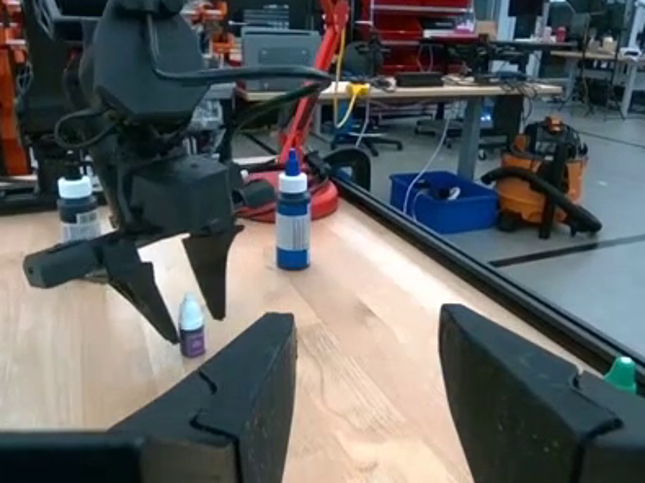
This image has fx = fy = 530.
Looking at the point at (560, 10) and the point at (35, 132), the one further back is the point at (560, 10).
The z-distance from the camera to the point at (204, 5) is 215.7 cm.
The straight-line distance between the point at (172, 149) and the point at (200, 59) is 7.2 cm.
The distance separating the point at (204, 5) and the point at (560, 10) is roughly 350.4 cm.
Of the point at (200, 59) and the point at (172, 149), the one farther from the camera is the point at (172, 149).
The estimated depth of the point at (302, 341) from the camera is 41.7 cm.
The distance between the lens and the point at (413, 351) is 41.0 cm.
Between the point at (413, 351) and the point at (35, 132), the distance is 52.3 cm.
